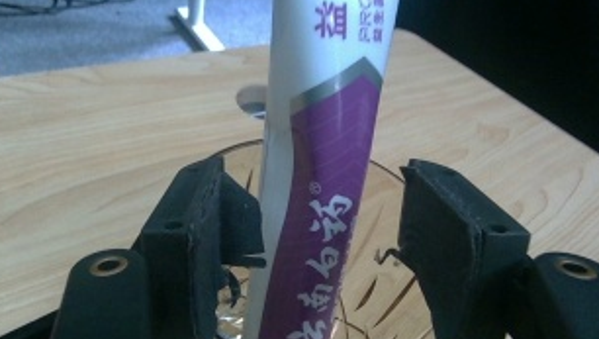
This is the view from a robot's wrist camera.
What depth does the camera see the point at column 568, row 10 at?
109.8 cm
Camera distance of the point at column 61, row 51?
139.4 cm
How far from the camera would you say the point at column 519, row 332 is?
7.3 cm
